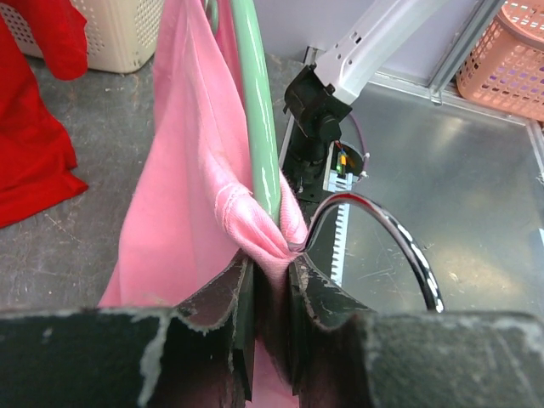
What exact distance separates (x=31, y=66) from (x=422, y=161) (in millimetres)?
721

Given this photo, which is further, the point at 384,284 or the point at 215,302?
the point at 384,284

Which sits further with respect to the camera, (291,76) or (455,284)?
(291,76)

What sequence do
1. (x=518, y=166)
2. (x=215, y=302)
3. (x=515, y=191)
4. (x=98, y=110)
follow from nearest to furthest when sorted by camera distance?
(x=215, y=302)
(x=98, y=110)
(x=515, y=191)
(x=518, y=166)

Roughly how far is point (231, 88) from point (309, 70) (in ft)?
1.063

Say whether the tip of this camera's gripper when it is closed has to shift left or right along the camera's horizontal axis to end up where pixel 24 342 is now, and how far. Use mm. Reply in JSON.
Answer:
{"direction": "left", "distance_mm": 22}

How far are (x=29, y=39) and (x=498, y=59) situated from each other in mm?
852

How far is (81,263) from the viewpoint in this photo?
412mm

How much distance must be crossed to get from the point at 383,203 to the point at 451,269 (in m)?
0.141

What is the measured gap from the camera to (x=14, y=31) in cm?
54.9

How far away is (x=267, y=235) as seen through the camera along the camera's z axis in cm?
11.9

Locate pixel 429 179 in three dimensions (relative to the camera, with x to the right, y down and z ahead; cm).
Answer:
(27.1, -4.2, 58.8)

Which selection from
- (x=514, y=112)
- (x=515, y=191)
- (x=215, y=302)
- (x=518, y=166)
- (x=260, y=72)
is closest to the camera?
(x=215, y=302)

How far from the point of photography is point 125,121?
0.548 m

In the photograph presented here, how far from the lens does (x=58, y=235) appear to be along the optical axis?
427 millimetres

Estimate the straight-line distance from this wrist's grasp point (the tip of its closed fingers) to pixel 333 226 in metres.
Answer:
0.364

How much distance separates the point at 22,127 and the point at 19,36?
0.207 metres

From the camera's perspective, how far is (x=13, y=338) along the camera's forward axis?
3.2cm

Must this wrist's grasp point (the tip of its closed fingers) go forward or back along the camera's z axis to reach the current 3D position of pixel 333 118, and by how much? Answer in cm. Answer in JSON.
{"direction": "forward", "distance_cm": 29.5}

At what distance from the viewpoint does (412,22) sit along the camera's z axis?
38.6 centimetres

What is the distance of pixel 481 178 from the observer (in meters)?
0.612

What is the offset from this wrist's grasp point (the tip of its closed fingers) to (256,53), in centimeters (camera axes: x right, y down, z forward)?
(-0.7, -8.8, 0.2)

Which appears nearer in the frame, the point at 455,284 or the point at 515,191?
the point at 455,284

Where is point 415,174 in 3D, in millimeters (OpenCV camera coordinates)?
(246, -51, 589)

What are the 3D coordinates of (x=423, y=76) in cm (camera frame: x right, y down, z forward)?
(33.3, -28.8, 74.7)

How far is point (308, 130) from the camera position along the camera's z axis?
1.527ft

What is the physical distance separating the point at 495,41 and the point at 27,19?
29.88 inches
